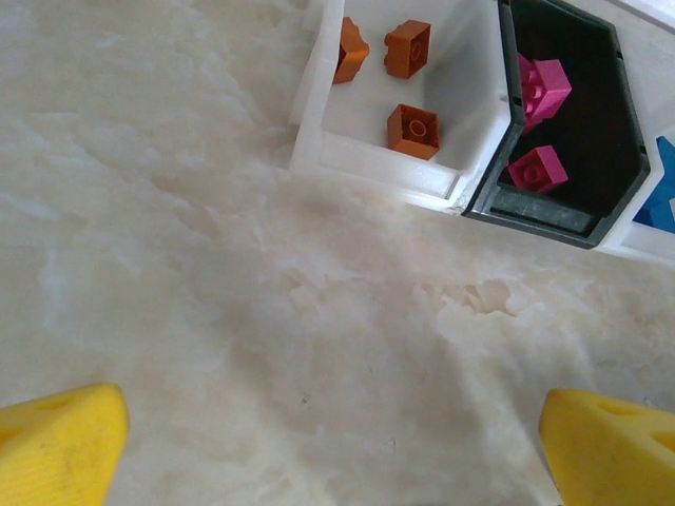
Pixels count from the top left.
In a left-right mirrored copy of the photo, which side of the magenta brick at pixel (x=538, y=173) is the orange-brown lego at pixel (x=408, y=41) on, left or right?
Right

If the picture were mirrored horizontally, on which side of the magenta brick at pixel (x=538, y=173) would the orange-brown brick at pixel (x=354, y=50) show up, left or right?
Right

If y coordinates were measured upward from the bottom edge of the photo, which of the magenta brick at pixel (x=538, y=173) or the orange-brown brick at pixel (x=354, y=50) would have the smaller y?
The magenta brick

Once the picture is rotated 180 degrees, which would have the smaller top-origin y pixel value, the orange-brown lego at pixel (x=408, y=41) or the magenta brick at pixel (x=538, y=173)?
The magenta brick

